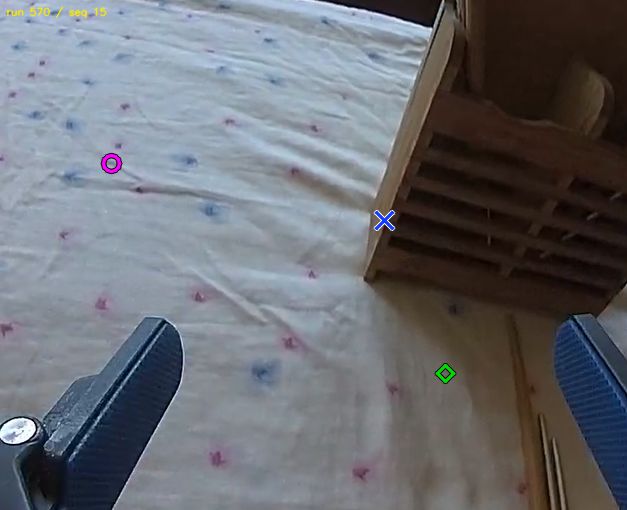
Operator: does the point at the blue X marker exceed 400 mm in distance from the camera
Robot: No.
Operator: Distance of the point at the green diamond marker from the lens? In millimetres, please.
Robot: Approximately 249 mm.
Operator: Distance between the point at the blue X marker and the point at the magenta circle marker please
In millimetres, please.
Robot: Approximately 159 mm.
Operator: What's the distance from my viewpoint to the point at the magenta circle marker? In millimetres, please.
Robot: Approximately 291 mm.
